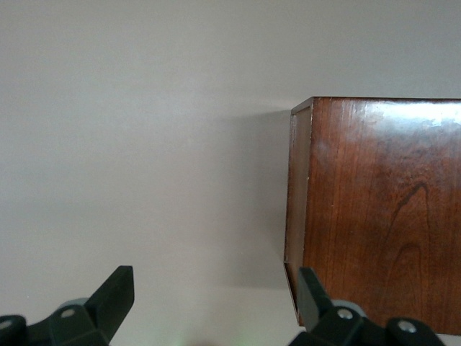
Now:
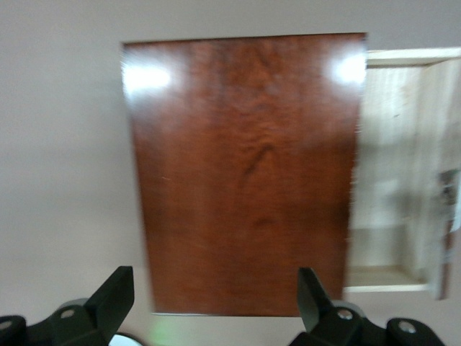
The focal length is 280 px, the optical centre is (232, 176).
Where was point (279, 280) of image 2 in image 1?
[416, 297]
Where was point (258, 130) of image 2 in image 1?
[414, 170]
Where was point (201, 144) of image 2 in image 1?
[366, 179]
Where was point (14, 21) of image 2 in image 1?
[159, 64]
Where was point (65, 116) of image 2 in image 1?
[188, 144]
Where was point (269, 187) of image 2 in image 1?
[418, 216]
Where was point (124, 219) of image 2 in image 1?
[228, 239]
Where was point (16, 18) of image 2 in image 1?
[161, 62]
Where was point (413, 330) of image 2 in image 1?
on the gripper
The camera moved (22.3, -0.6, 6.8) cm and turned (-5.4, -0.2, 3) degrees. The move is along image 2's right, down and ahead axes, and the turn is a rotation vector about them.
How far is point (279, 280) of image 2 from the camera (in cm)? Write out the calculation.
Match in image 1: (416, 297)
Lens distortion: small
With the camera's turn undone = (416, 297) rotated by (5.4, 0.2, -3) degrees = (416, 258)
Disparity in x = 416 − 279 = 137 px
Pixels from centre = 416 − 232 = 184 px
Depth = (focal length × move right − pixels from centre × move ahead) ÷ disparity = (280 × 22.3 − 184 × 6.8) ÷ 137 = (6244 − 1251.2) ÷ 137 = 4992.8 ÷ 137 = 36.4 cm
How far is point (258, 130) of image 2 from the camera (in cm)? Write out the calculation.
Match in image 1: (414, 170)
Lens distortion: small
With the camera's turn undone = (414, 170) rotated by (5.4, 0.2, -3) degrees = (416, 134)
Disparity in x = 416 − 258 = 158 px
Pixels from centre = 416 − 232 = 184 px
Depth = (focal length × move right − pixels from centre × move ahead) ÷ disparity = (280 × 22.3 − 184 × 6.8) ÷ 158 = (6244 − 1251.2) ÷ 158 = 4992.8 ÷ 158 = 31.6 cm
